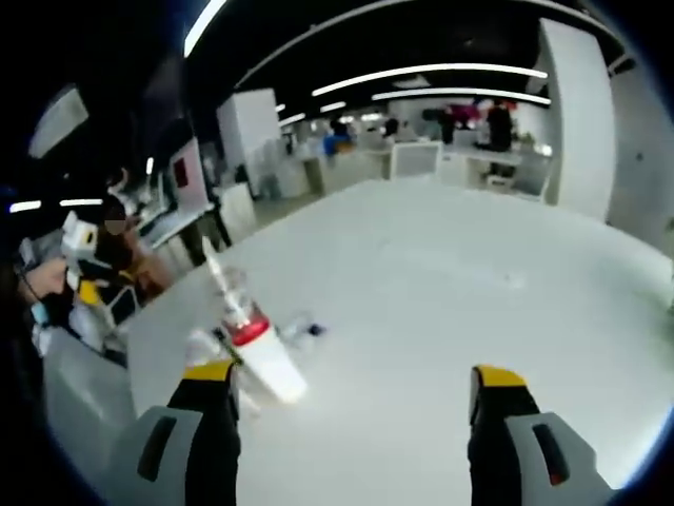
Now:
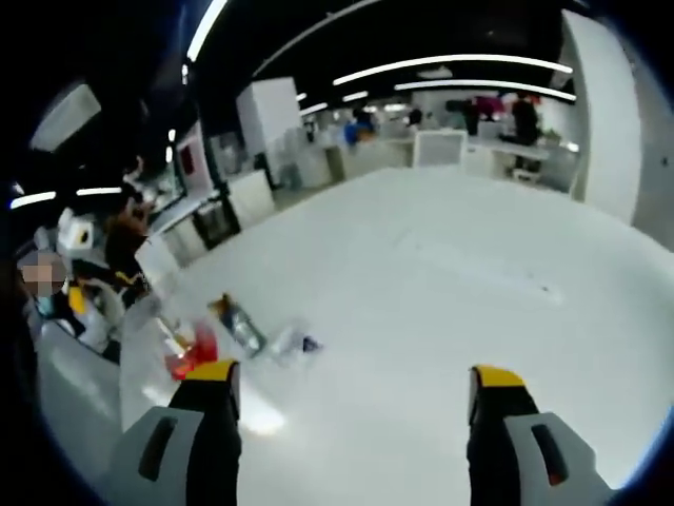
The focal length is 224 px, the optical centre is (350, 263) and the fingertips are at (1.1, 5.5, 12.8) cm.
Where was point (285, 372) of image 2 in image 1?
[292, 363]
